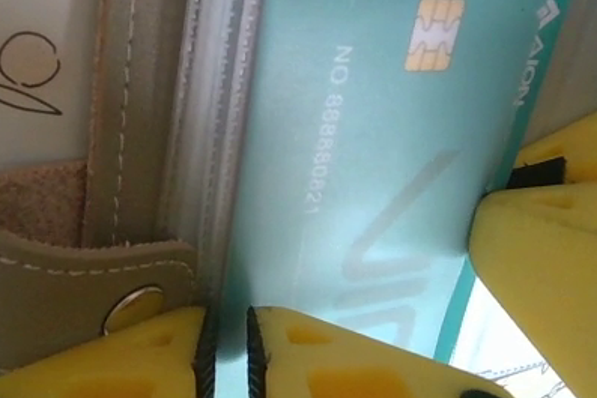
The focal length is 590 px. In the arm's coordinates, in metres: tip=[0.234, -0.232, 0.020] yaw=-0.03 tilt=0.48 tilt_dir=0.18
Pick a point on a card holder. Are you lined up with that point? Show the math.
Card holder: pixel (148, 57)
Going straight down, the gripper lands at: (231, 332)
Error right in the picture: about -0.010 m
Error up in the picture: about 0.047 m
Picture right, in the arm's axes = (cos(yaw), sin(yaw)) = (cos(-0.03), sin(-0.03)) = (1.000, -0.030)
Picture up, in the arm's axes = (-sin(yaw), cos(yaw)) = (0.030, 1.000)
Move = error right * picture right + error up * picture up = -0.010 * (1.000, -0.030) + 0.047 * (0.030, 1.000) = (-0.009, 0.047) m
New position = tip + move = (0.234, -0.232) + (-0.009, 0.047) = (0.225, -0.185) m
Length of the move = sqrt((-0.009)^2 + 0.047^2) = 0.048 m
Lined up (within 0.02 m)? 0.048 >= 0.02, so no
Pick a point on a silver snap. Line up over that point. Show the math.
Silver snap: pixel (133, 310)
Going straight down, the gripper lands at: (231, 332)
Error right in the picture: about -0.017 m
Error up in the picture: about 0.013 m
Picture right, in the arm's axes = (cos(yaw), sin(yaw)) = (cos(-0.03), sin(-0.03)) = (1.000, -0.030)
Picture up, in the arm's axes = (-sin(yaw), cos(yaw)) = (0.030, 1.000)
Move = error right * picture right + error up * picture up = -0.017 * (1.000, -0.030) + 0.013 * (0.030, 1.000) = (-0.017, 0.014) m
New position = tip + move = (0.234, -0.232) + (-0.017, 0.014) = (0.217, -0.218) m
Length of the move = sqrt((-0.017)^2 + 0.014^2) = 0.022 m
Lined up to begin with (within 0.02 m)? 0.022 >= 0.02, so no
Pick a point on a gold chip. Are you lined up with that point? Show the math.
Gold chip: pixel (435, 33)
Going straight down, the gripper lands at: (231, 332)
Error right in the picture: about 0.031 m
Error up in the picture: about 0.046 m
Picture right, in the arm's axes = (cos(yaw), sin(yaw)) = (cos(-0.03), sin(-0.03)) = (1.000, -0.030)
Picture up, in the arm's axes = (-sin(yaw), cos(yaw)) = (0.030, 1.000)
Move = error right * picture right + error up * picture up = 0.031 * (1.000, -0.030) + 0.046 * (0.030, 1.000) = (0.032, 0.045) m
New position = tip + move = (0.234, -0.232) + (0.032, 0.045) = (0.266, -0.187) m
Length of the move = sqrt(0.032^2 + 0.045^2) = 0.055 m
Lined up (within 0.02 m)? 0.055 >= 0.02, so no
